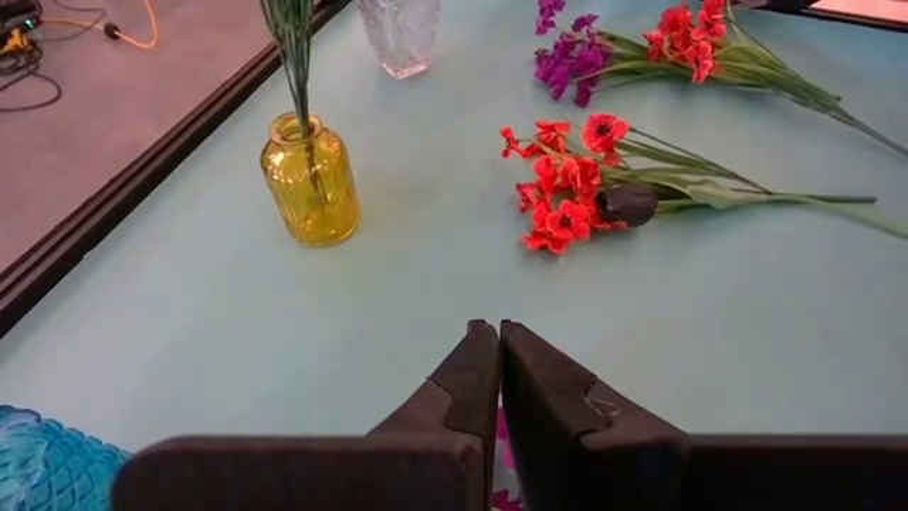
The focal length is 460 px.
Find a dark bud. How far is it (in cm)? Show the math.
Position in the image: (626, 203)
Endpoints: (598, 205), (656, 205)
Size in the image = 656 - 598 = 58 px
Actual size ≈ 4.5 cm
Depth = focal length * actual size / size in the image = 460 * 4.5 / 58 = 35.7 cm
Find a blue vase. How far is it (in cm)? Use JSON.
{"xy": [58, 463], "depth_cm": 17.9}
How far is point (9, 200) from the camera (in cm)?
160.5
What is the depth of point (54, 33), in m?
2.226
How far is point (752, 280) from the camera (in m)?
0.359
